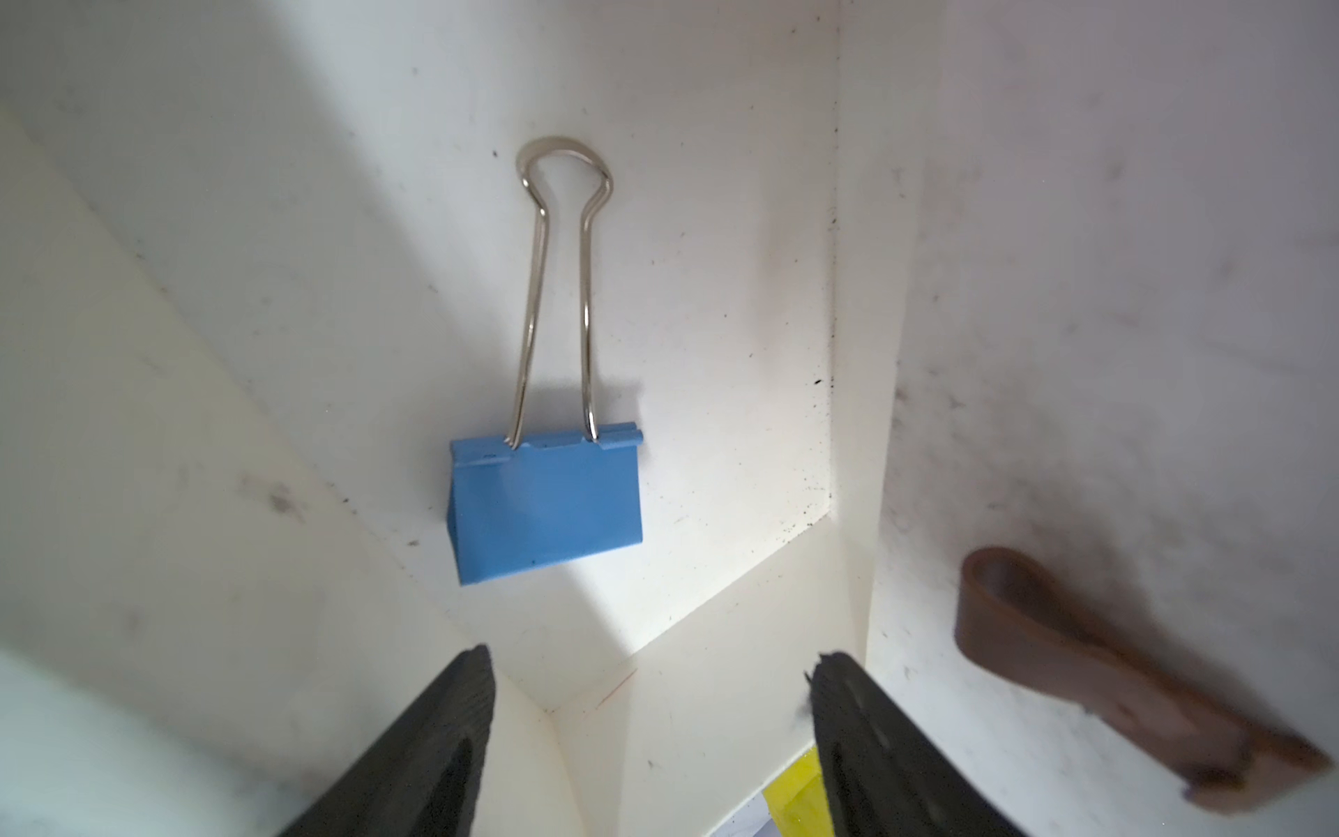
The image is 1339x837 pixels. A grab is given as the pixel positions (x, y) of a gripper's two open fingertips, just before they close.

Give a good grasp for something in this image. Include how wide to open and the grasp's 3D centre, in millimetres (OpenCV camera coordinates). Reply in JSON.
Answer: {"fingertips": [[504, 352], [552, 575]], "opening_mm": 78, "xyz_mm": [-38, 19, 138]}

